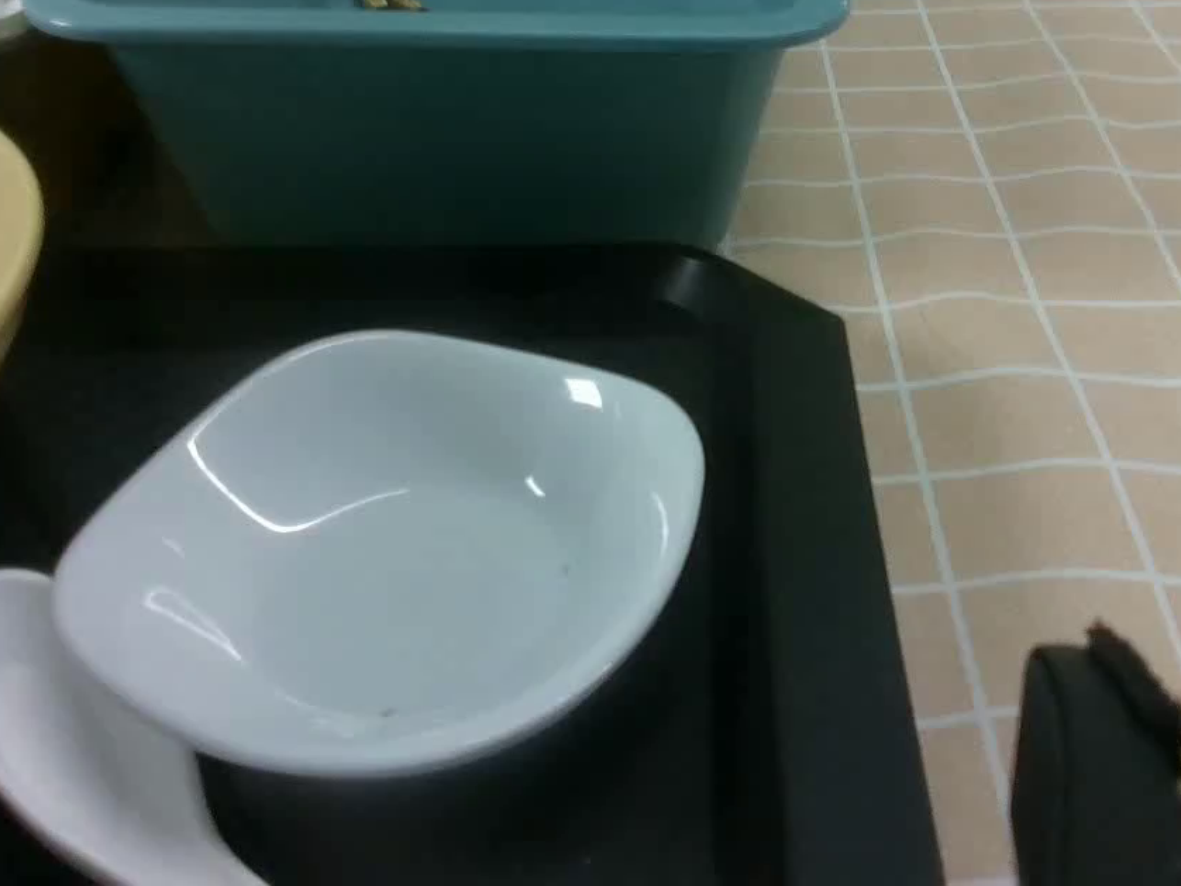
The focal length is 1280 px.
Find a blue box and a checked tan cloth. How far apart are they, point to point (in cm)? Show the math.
Blue box: at (436, 99), depth ≈ 35.2 cm
Checked tan cloth: at (1140, 296), depth ≈ 38.5 cm
Difference across the image ≈ 21.1 cm
Depth difference = 38.5 - 35.2 = 3.3 cm
Total distance = sqrt(difference across the image^2 + depth difference^2) = sqrt(21.1^2 + 3.3^2) = 21.4 cm
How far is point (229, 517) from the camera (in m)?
0.301
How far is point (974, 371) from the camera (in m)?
0.362
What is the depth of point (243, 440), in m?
0.309
